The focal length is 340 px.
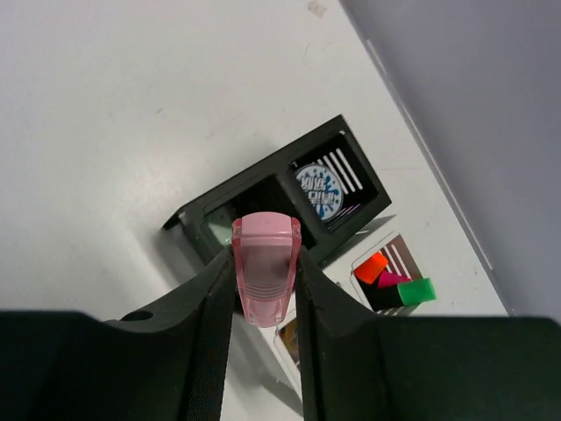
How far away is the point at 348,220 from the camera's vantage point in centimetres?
33.3

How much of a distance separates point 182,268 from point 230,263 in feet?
0.91

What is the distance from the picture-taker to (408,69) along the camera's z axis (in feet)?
1.82

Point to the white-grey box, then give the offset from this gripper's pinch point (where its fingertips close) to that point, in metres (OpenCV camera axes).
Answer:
(398, 254), offset (0.133, 0.026, 0.220)

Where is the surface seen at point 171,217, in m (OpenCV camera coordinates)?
(-0.115, 0.002, 0.362)

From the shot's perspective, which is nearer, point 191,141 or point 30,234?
point 30,234

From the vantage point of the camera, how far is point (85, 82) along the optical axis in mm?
371

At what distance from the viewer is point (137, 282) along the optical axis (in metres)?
0.36

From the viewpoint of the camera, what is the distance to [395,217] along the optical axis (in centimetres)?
35.8

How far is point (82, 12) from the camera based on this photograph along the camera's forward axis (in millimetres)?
381

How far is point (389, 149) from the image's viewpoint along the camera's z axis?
546mm

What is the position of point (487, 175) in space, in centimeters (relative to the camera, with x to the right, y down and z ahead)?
(32.9, -6.3, 54.1)

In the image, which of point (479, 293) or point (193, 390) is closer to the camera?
point (193, 390)

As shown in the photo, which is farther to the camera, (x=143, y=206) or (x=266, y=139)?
(x=266, y=139)

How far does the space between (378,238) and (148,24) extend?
368 millimetres

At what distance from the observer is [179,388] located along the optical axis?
2.55 inches

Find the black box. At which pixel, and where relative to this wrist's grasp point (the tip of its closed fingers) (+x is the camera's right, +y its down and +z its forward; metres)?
(359, 224), offset (0.084, -0.008, 0.188)

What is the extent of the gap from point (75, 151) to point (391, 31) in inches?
19.33

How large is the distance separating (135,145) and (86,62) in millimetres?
104

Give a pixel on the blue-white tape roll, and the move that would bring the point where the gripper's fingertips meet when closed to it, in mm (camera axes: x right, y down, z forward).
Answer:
(322, 189), offset (50, -45, 216)
